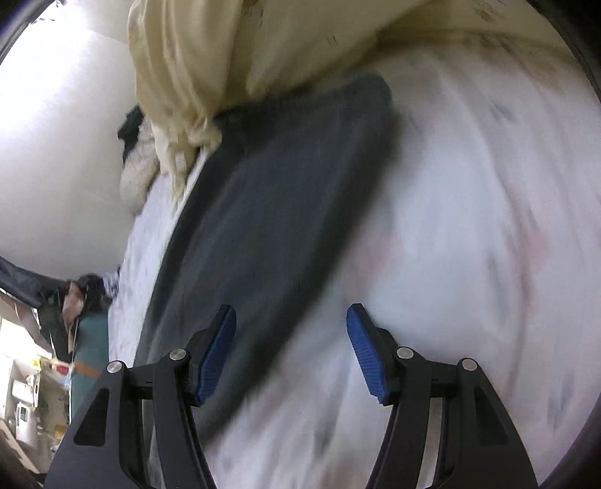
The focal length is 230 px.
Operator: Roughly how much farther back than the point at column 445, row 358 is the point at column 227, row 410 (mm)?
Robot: 72 millimeters
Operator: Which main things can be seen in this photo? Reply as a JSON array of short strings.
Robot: ["dark grey cloth", "pale yellow fabric", "white patterned sheet", "black gripper fingers with blue pads", "wall"]
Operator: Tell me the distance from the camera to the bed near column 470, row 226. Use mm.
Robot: 84 millimeters
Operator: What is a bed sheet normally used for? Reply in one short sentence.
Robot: It is used to cover a mattress so someone can lie on it.
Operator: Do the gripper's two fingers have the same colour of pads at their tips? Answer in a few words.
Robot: Yes, both are blue.
